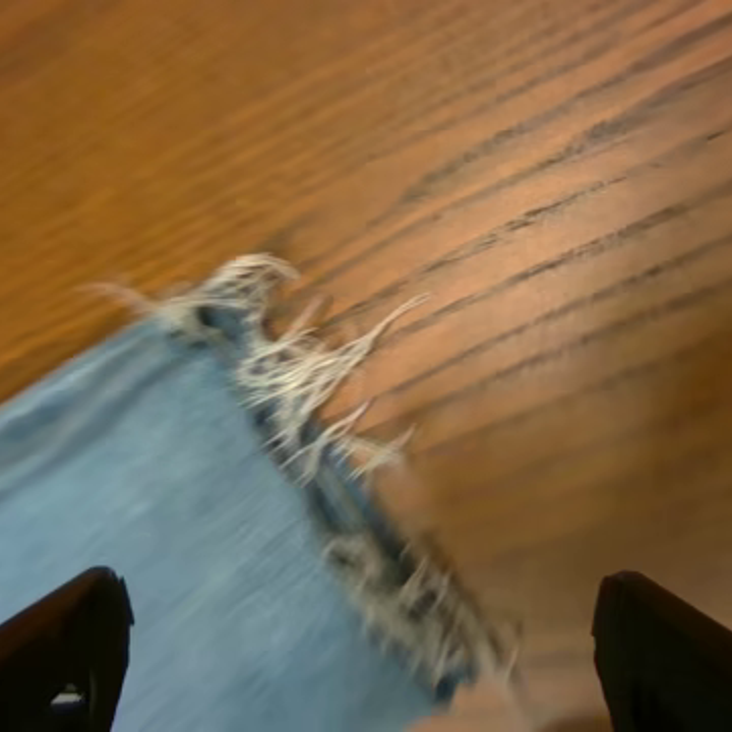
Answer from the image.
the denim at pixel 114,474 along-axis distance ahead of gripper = 3.8 in
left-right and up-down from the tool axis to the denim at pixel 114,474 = 3.0 in left / 1.7 in down
